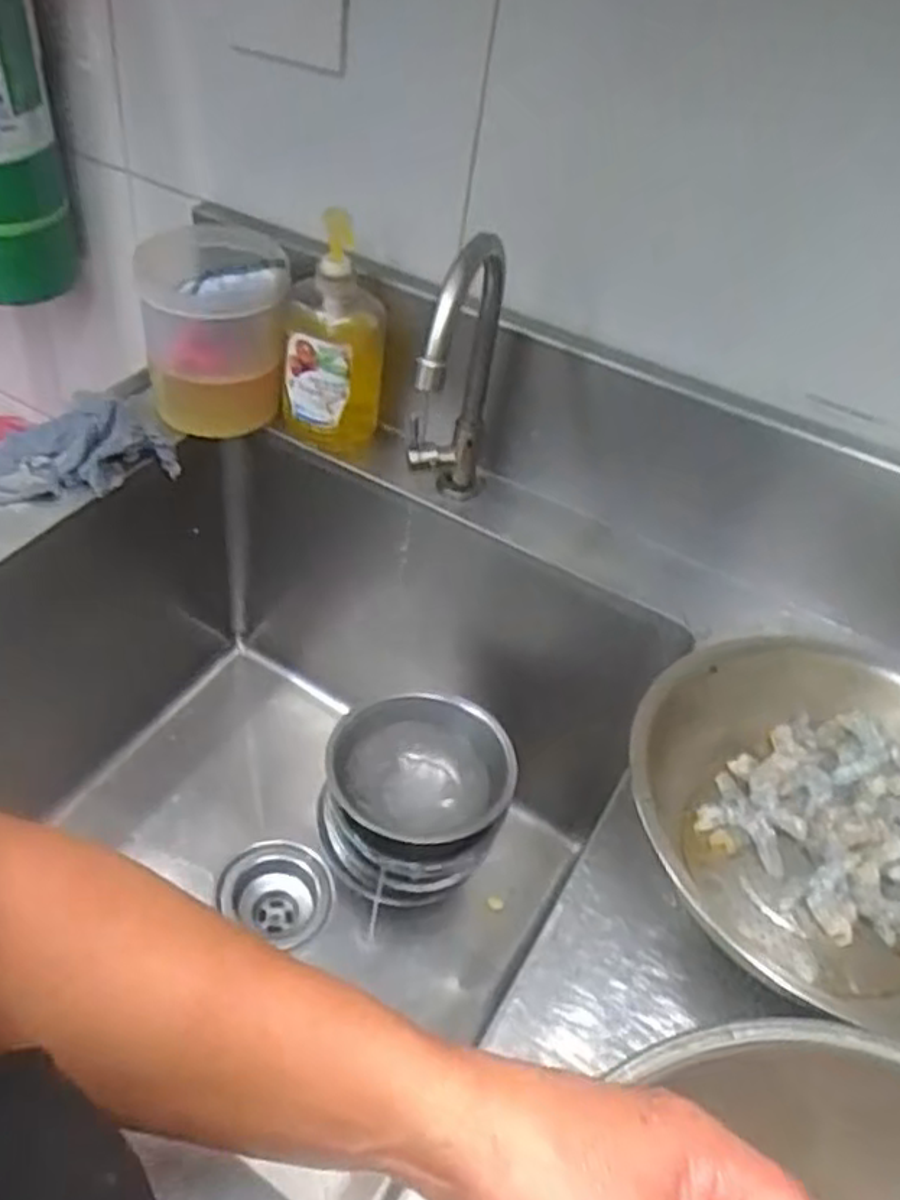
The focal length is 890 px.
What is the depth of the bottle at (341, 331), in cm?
82.9
